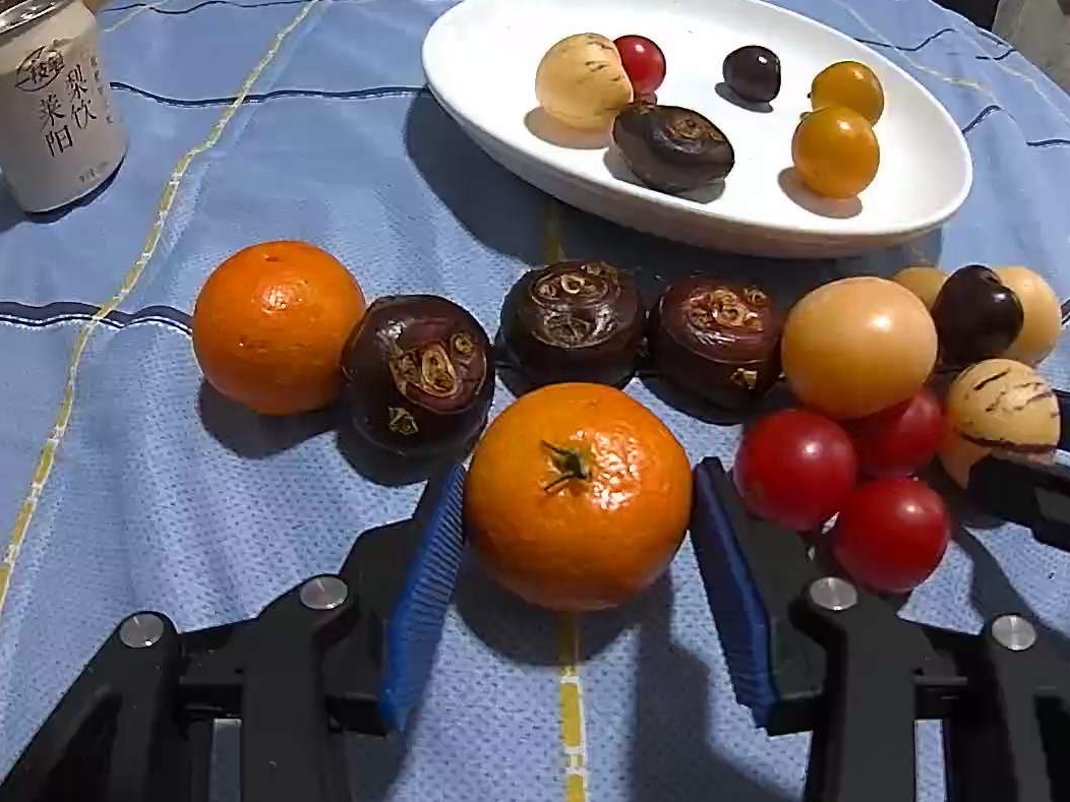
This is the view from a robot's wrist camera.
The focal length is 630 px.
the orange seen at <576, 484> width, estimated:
42 mm.
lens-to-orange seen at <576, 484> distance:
105 mm.
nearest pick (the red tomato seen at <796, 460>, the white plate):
The red tomato.
